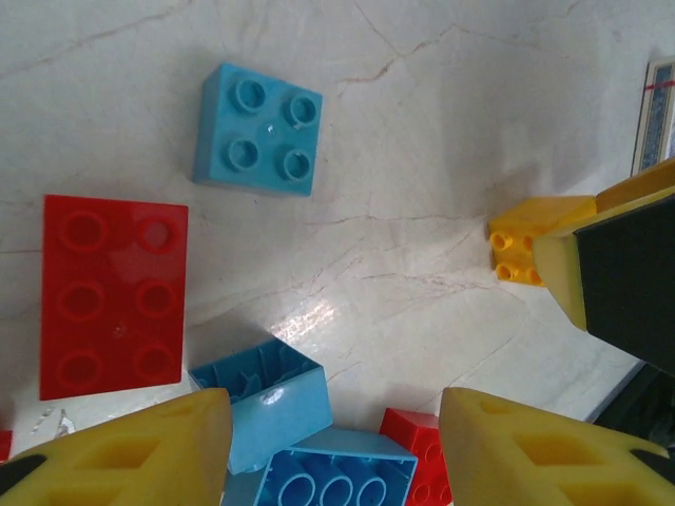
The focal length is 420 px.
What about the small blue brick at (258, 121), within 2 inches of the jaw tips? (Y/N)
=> N
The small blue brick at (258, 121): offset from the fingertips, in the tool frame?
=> 0.8 inches left; 2.2 inches up; 2.1 inches forward
